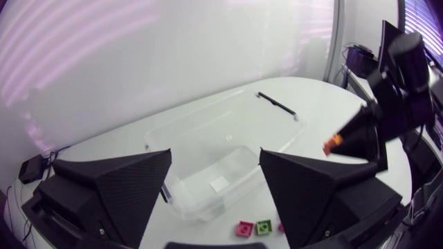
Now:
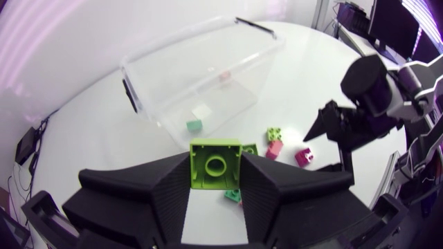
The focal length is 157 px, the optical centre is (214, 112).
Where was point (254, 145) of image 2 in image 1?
[269, 221]
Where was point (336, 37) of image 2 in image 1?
[346, 84]
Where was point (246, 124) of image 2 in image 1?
[262, 197]
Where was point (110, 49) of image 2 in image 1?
[126, 100]
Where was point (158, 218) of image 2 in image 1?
on the gripper
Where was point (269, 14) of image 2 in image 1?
[283, 68]
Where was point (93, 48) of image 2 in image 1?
[108, 96]
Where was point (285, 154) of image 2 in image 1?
hidden
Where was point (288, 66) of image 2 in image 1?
[303, 132]
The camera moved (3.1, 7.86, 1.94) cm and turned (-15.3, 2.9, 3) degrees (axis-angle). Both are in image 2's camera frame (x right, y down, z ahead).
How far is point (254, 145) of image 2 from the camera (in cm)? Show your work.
Same point in image 1: (269, 221)
Lens distortion: too large to triangulate
Depth ≈ 30.1 cm
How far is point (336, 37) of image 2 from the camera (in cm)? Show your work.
Same point in image 1: (346, 84)
Lens distortion: too large to triangulate
Depth ≈ 98.1 cm
